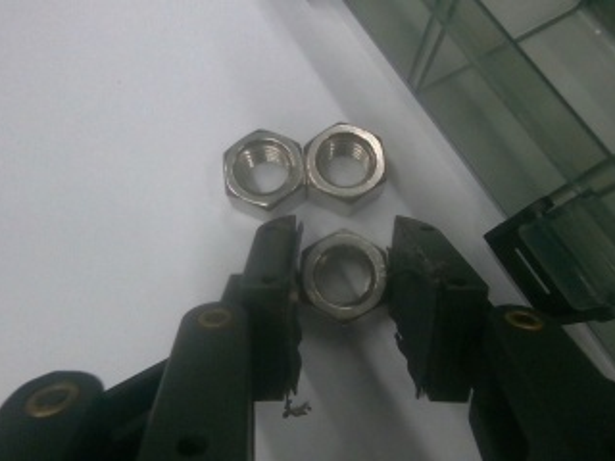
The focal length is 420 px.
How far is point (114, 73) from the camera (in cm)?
12.8
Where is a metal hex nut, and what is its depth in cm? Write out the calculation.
Location: (344, 244)
Edge pixels: (343, 231), (343, 321)
Size in the image = 321 − 231 = 90 px
True size ≈ 2.0 cm
Depth = focal length × true size ÷ size in the image = 420 × 2.0 ÷ 90 = 9.3 cm
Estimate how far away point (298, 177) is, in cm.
10.8
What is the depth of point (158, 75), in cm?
12.7
